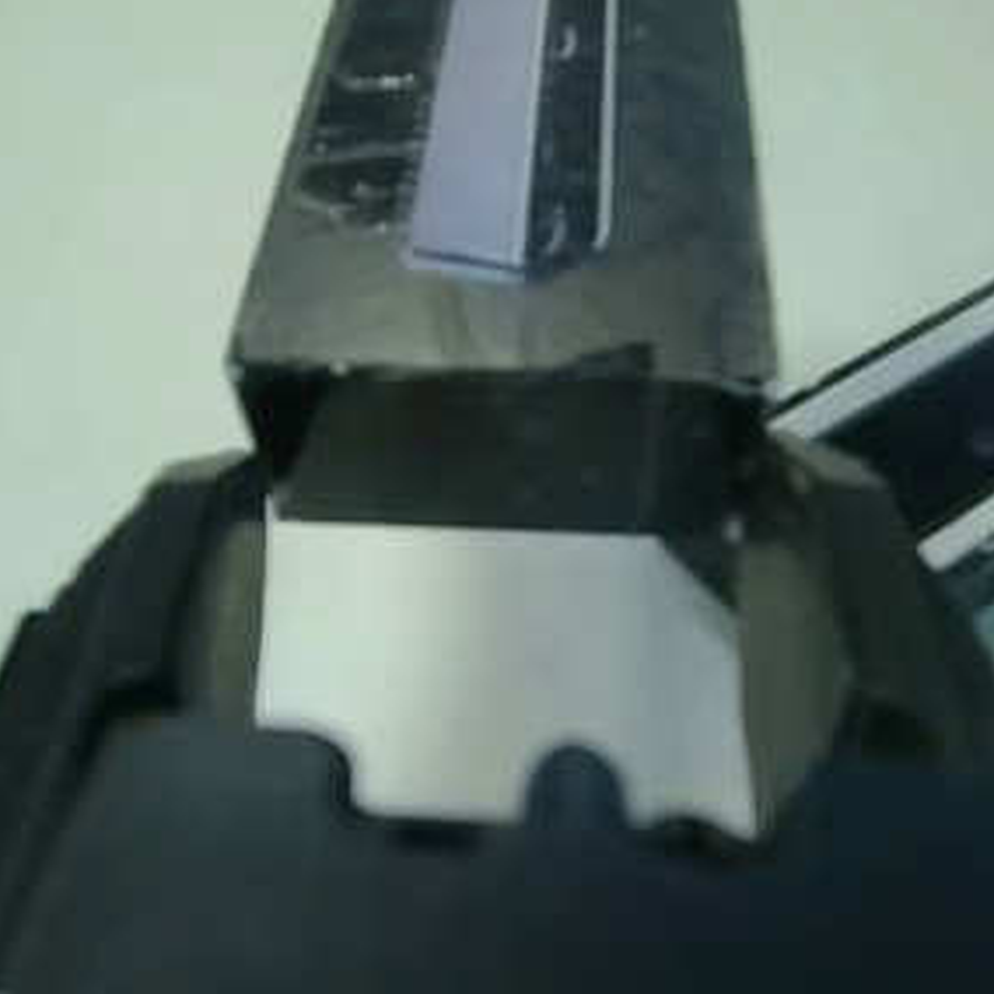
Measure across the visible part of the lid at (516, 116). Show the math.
Actual size ≈ 5.3 cm
Edges: (305, 108), (745, 126)
Size in the image = √((745 - 305)² + (126 - 108)²) = 440 px
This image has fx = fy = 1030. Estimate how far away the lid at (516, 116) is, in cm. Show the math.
Depth = focal length × actual size / size in the image = 1030 × 5.3 / 440 = 12.4 cm
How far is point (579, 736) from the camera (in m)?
0.199
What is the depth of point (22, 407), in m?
0.276
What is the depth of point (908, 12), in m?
0.370
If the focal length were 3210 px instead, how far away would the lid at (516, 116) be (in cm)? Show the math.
Depth = focal length × actual size / size in the image = 3210 × 5.3 / 440 = 38.7 cm
